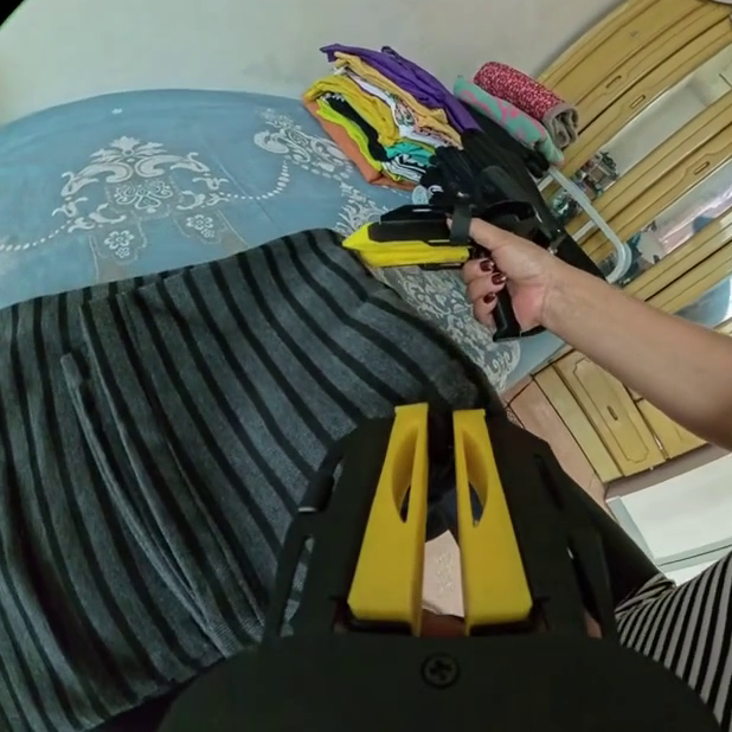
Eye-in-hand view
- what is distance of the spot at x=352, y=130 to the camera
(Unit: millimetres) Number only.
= 742
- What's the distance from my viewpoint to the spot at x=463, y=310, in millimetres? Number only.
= 598
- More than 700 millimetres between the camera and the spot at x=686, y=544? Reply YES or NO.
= YES
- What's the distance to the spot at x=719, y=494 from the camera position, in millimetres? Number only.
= 928
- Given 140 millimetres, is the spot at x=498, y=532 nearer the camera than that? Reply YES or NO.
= YES
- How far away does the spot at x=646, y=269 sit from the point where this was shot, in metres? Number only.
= 1.134
